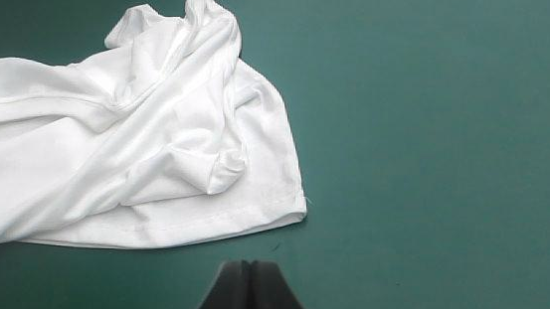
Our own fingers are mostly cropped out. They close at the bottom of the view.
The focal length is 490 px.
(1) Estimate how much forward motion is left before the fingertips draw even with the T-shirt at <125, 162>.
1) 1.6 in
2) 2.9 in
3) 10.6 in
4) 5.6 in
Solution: 3
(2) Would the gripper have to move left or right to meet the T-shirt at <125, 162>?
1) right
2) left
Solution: 2
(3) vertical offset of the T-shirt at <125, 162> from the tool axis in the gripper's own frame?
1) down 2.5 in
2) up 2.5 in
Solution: 1
